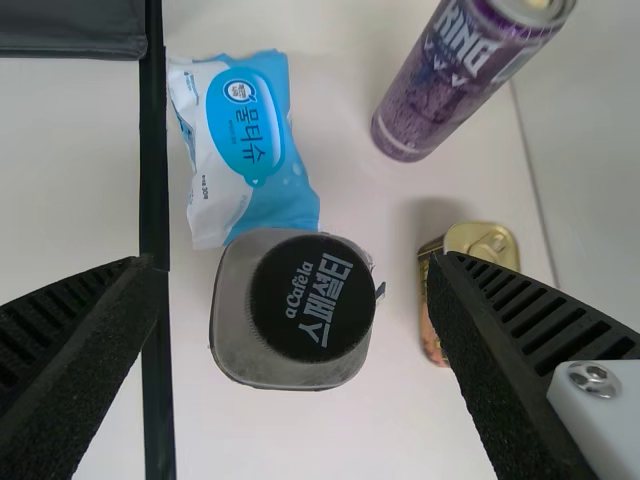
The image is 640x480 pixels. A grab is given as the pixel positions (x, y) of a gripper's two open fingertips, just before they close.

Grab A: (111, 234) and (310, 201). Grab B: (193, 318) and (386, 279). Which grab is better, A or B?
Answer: B

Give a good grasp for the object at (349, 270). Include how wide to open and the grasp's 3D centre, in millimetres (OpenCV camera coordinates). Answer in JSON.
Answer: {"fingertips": [[227, 230], [360, 403]], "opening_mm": 79, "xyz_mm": [-10, 28, 142]}

